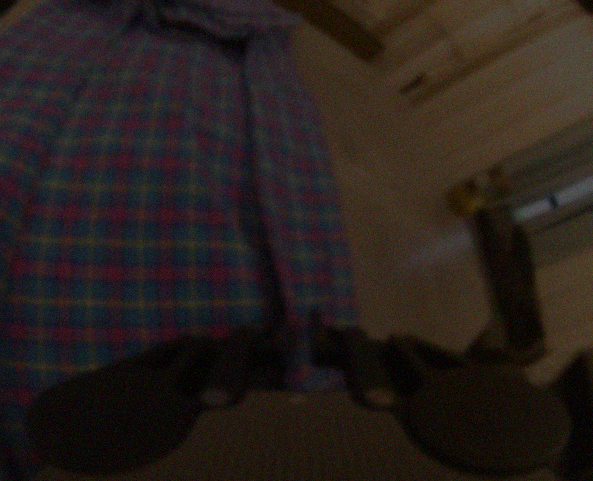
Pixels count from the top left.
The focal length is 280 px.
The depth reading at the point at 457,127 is 1.4 m.
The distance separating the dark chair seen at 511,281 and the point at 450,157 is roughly 0.9 m.
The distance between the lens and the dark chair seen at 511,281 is 1.1 m.
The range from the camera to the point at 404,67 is 1.4 m.
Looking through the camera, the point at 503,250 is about 1.1 m away.
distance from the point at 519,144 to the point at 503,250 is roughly 0.7 m
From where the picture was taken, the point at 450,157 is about 1.5 m away.
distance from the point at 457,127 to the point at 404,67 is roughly 0.5 m
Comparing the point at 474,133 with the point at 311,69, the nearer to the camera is the point at 311,69.
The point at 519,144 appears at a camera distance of 1.2 m.
